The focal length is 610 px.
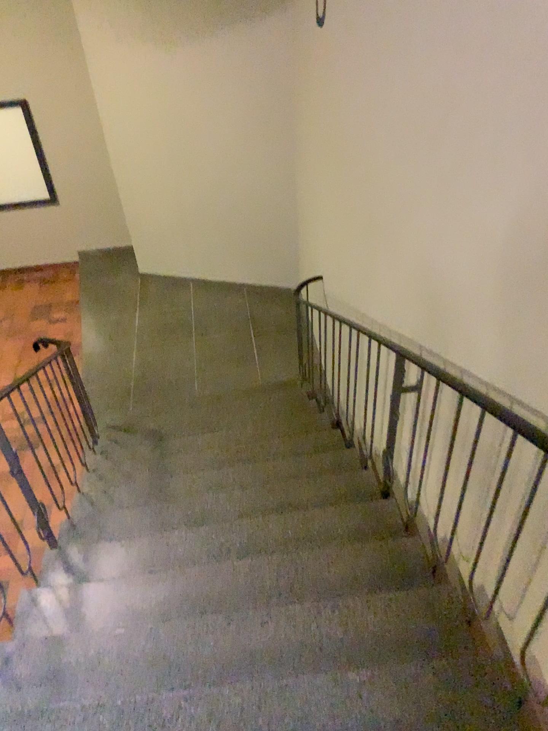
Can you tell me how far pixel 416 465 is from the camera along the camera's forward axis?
9.18ft

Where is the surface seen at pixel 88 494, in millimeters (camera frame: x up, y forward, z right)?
(-759, 3375, -1026)

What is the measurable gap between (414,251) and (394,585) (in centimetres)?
131

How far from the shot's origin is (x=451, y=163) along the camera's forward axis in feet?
6.40

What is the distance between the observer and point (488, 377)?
1.88m

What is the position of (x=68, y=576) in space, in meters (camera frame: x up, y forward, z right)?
(-0.90, 2.49, -0.84)

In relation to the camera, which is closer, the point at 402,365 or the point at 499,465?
the point at 499,465

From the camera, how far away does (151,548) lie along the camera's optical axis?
106 inches

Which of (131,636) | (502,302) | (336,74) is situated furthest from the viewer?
(336,74)

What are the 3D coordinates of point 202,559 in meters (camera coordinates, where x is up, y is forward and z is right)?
(-0.85, 2.56, -0.30)

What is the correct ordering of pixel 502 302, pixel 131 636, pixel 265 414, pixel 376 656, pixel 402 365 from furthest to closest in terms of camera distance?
pixel 265 414, pixel 402 365, pixel 131 636, pixel 376 656, pixel 502 302

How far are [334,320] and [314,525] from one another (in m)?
1.42

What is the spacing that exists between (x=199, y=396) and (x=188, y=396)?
10 cm

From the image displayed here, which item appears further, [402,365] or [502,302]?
[402,365]

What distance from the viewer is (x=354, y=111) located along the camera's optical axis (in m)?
3.12

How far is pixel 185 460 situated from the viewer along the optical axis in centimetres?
371

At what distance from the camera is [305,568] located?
240cm

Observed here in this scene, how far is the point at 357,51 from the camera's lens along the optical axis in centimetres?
290

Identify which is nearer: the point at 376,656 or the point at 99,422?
the point at 376,656

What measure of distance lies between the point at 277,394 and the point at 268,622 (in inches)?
109

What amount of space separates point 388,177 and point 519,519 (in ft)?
5.17

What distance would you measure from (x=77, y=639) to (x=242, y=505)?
107cm

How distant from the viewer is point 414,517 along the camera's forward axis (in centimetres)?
285
